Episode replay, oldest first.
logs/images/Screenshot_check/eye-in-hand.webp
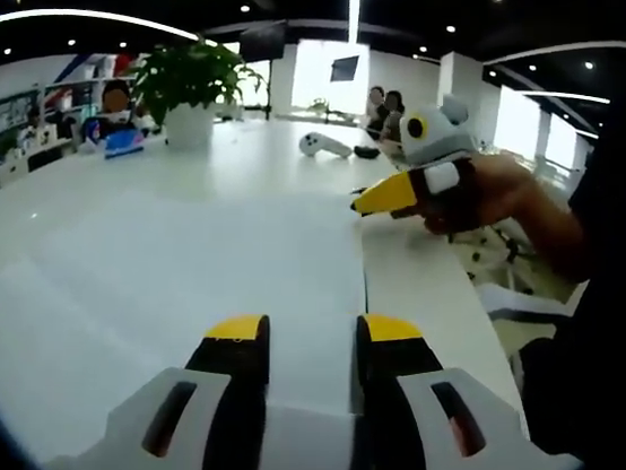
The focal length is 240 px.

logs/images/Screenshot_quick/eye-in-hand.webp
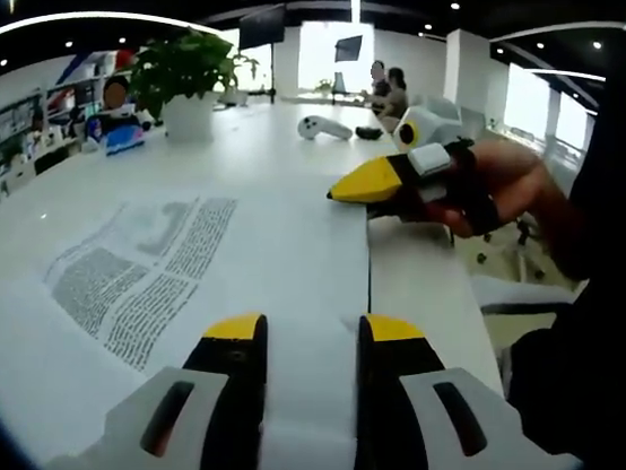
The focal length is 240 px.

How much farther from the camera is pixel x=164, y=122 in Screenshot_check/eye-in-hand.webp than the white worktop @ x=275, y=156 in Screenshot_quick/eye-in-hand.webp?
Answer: 0.094 m
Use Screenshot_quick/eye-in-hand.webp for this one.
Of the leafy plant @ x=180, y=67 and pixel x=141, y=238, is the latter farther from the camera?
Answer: no
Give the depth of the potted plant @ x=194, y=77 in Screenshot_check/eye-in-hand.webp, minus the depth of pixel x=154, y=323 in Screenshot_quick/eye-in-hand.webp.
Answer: 0.317 m
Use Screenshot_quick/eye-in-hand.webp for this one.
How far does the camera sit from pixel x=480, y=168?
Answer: approx. 0.172 m
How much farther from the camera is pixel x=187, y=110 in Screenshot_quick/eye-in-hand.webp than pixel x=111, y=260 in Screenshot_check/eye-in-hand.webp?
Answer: 0.337 m
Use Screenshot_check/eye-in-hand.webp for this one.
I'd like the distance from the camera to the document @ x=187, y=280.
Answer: approx. 0.154 m
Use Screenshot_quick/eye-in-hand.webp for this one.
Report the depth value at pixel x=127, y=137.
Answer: approx. 0.503 m
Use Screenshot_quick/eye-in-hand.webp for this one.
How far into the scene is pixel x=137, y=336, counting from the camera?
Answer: approx. 0.103 m
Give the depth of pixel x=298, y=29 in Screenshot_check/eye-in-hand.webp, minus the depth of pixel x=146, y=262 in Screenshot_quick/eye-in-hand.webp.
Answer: 3.653 m
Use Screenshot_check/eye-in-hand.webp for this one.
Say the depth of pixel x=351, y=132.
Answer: approx. 1.214 m
